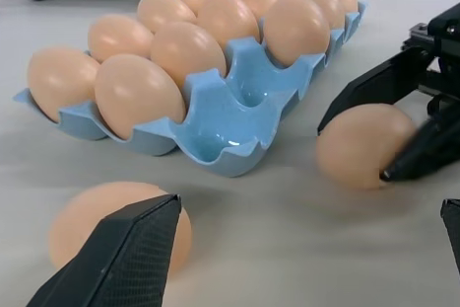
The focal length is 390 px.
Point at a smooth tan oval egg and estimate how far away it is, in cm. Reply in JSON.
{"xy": [361, 139], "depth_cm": 17.0}
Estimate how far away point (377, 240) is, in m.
0.165
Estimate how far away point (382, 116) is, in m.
0.173
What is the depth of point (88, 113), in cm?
20.1
